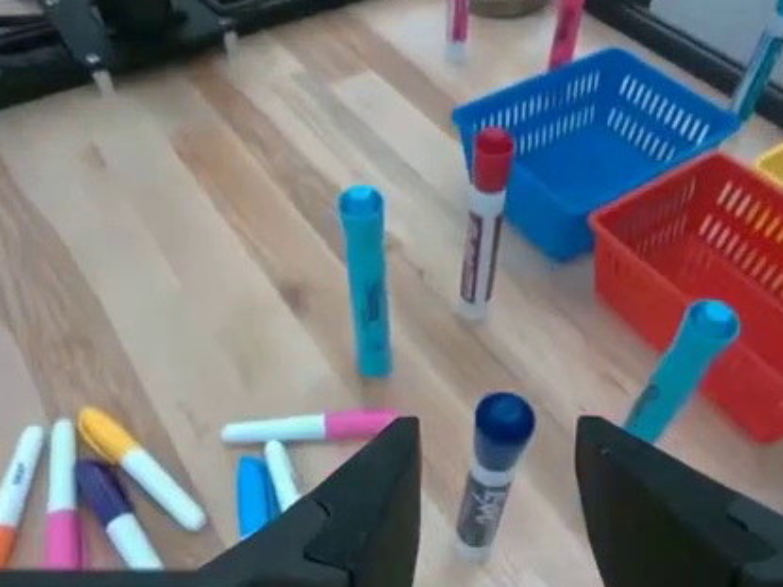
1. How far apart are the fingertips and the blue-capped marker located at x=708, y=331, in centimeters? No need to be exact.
13 centimetres
